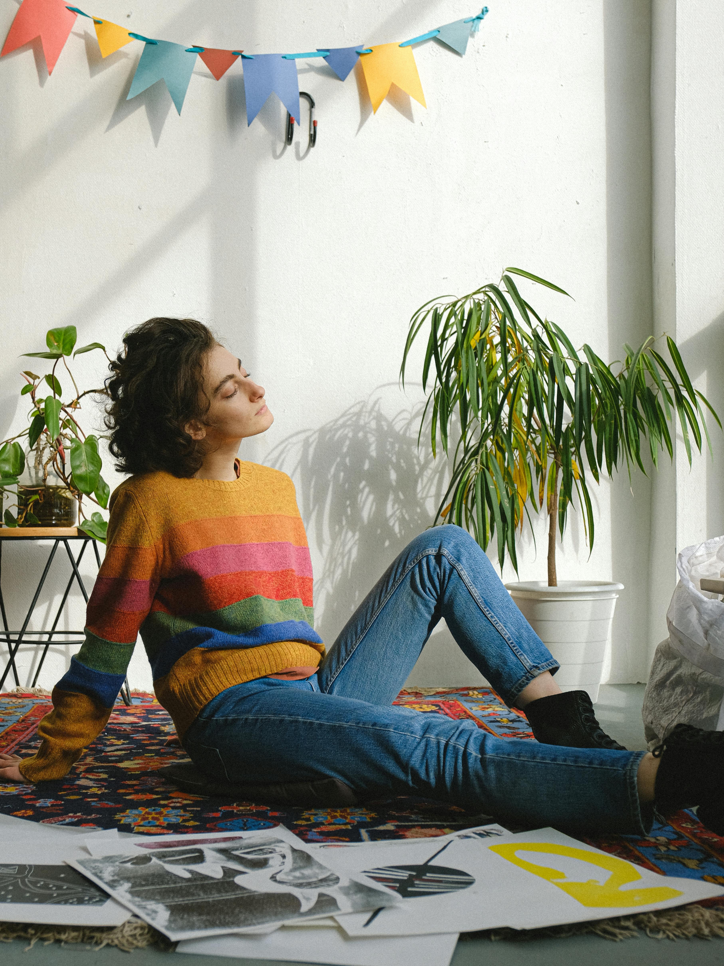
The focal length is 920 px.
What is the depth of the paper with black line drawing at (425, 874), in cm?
97.4
